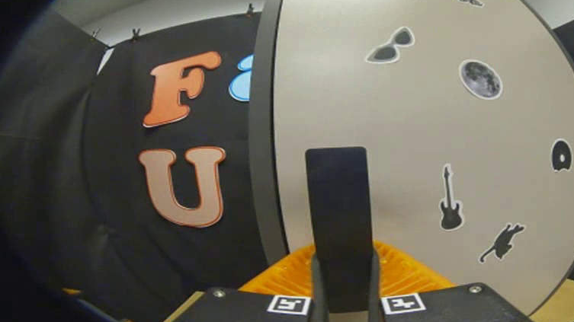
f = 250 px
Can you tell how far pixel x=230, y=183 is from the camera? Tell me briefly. Roughly 62.5 centimeters from the viewpoint.
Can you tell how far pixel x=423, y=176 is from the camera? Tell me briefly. Roughly 15.2 centimeters from the viewpoint.
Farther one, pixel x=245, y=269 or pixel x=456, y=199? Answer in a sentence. My answer is pixel x=245, y=269.
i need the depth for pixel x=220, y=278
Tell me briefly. Close to 59.5 centimeters.
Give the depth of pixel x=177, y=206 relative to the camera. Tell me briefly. Roughly 61.3 centimeters from the viewpoint.
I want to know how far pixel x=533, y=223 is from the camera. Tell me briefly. About 13.0 centimeters.
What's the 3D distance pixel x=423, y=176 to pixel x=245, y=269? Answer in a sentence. That's roughly 60.2 centimeters.
